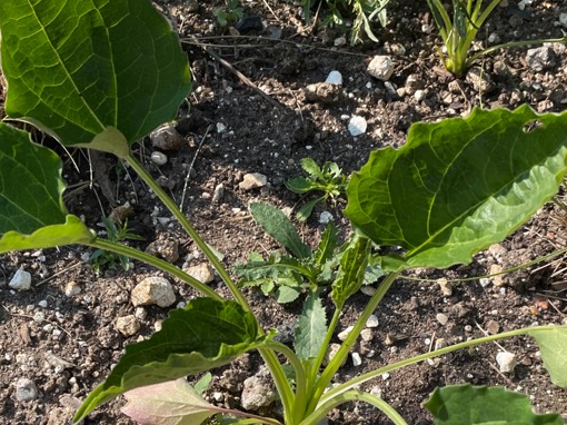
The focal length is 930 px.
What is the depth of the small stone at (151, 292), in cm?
48.8
